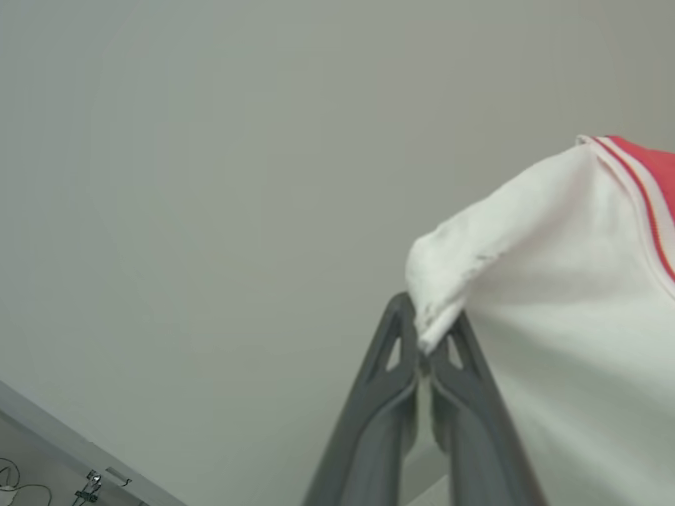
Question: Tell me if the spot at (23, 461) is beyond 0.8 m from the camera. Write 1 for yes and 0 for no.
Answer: 1

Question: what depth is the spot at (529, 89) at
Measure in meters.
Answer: Looks like 0.497 m.

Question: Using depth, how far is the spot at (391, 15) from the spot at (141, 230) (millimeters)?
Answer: I get 301 mm.

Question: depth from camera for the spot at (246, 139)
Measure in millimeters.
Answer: 463 mm from the camera.

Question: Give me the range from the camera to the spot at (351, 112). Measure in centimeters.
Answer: Close to 47.1 cm.

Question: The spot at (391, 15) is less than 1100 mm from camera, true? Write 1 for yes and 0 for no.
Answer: 1

